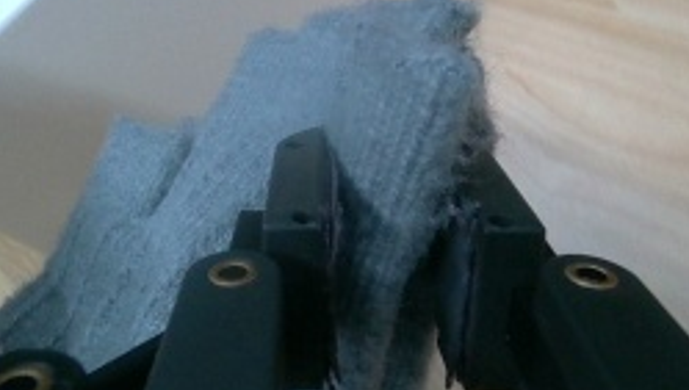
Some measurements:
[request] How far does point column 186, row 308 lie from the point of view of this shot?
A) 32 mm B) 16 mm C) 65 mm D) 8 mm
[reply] C) 65 mm
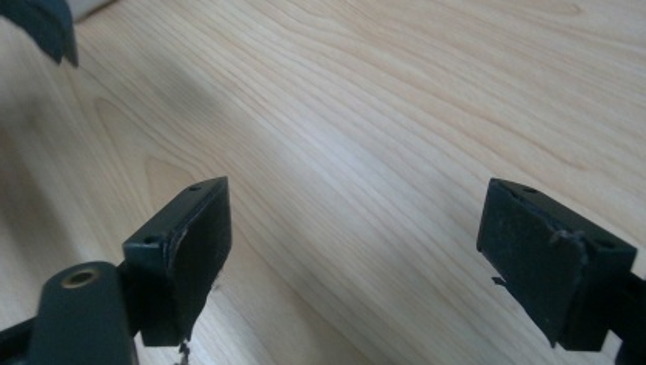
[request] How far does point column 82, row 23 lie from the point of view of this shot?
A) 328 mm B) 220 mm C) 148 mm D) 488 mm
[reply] B) 220 mm
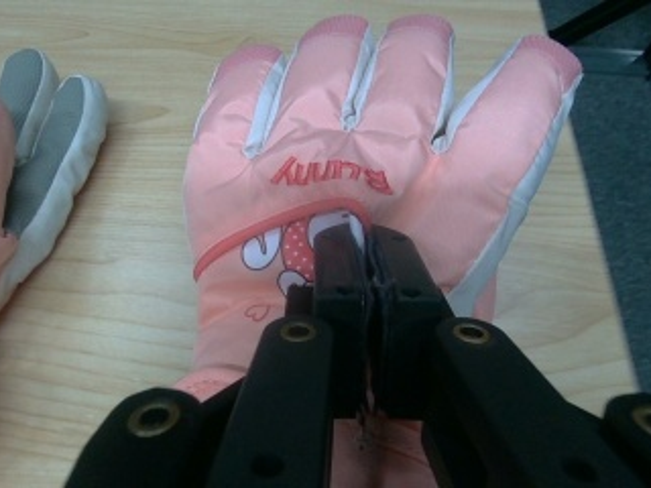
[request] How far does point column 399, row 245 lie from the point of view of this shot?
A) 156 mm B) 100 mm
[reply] B) 100 mm
